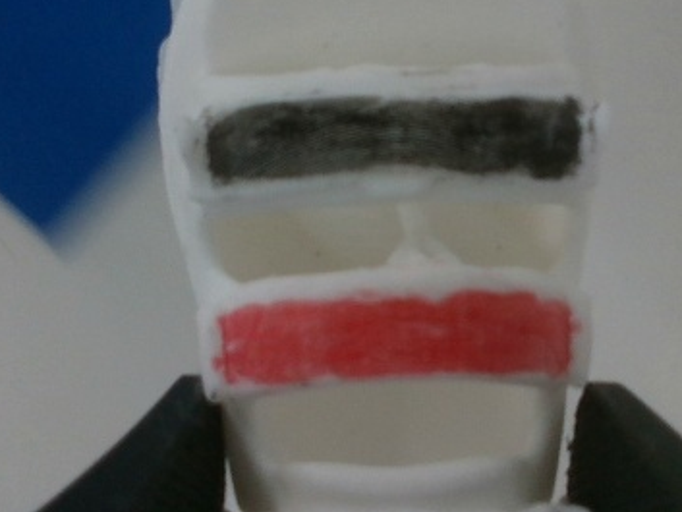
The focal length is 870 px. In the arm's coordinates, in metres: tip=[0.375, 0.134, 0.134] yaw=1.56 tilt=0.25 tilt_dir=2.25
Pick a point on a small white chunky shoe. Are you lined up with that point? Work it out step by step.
Small white chunky shoe: pixel (387, 230)
Where the gripper would land: (388, 450)
Offset right in the picture ≈ -0.005 m
Offset up in the picture ≈ 0.035 m
Picture right, in the arm's axes = (cos(yaw), sin(yaw)) = (cos(1.56), sin(1.56)) = (0.011, 1.000)
Picture up, in the arm's axes = (-sin(yaw), cos(yaw)) = (-1.000, 0.011)
Move = offset right × picture right + offset up × picture up = -0.005 × (0.011, 1.000) + 0.035 × (-1.000, 0.011) = (-0.035, -0.005) m
Target = tip + move = (0.375, 0.134) + (-0.035, -0.005) = (0.340, 0.129) m
Length of the move = √((-0.035)² + (-0.005)²) = 0.035 m
Lined up (within 0.02 m)? 0.035 ≥ 0.02, so no
